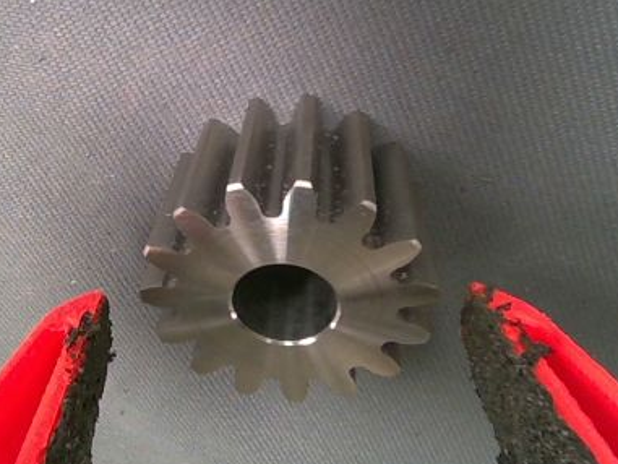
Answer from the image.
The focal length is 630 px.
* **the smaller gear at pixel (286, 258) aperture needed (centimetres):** 3.6
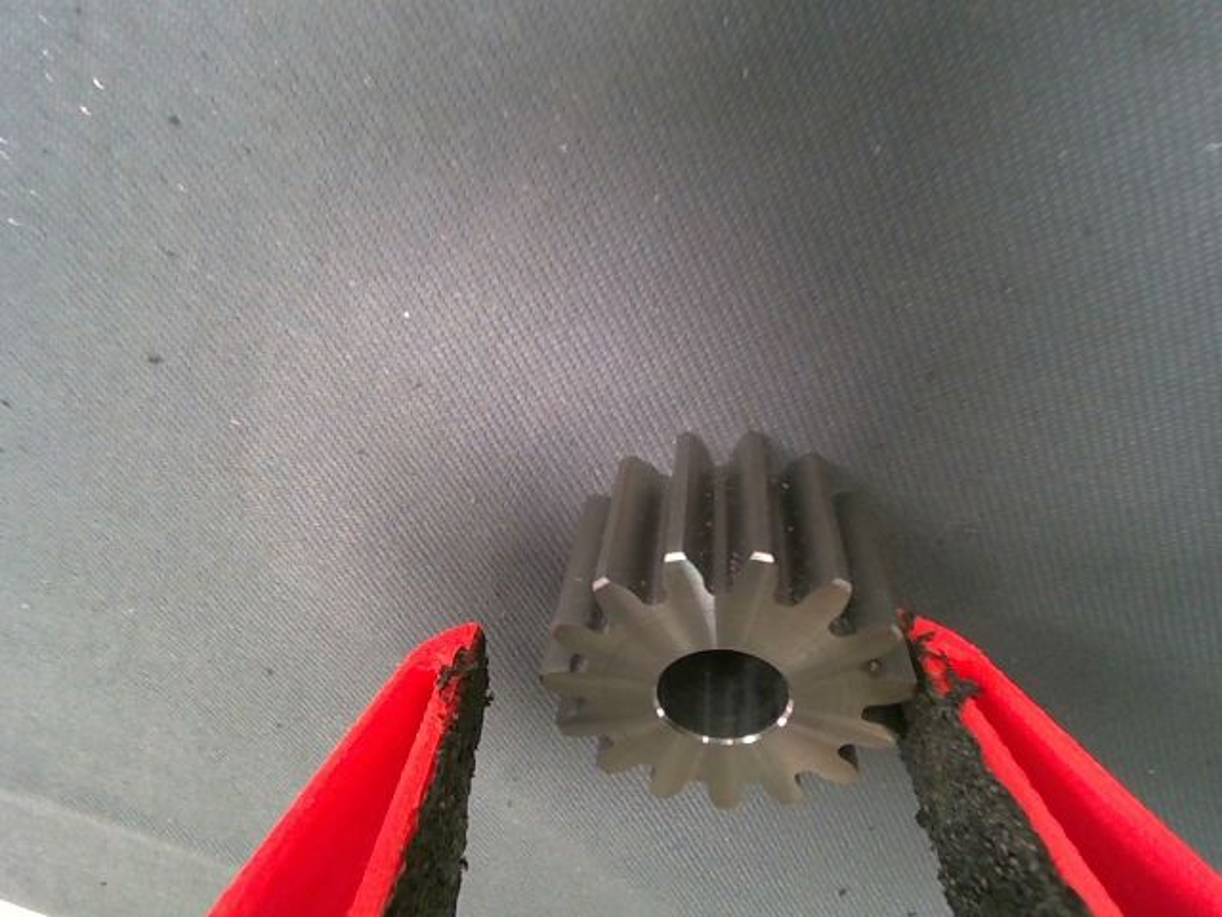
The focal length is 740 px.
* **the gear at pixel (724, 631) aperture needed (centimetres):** 3.9
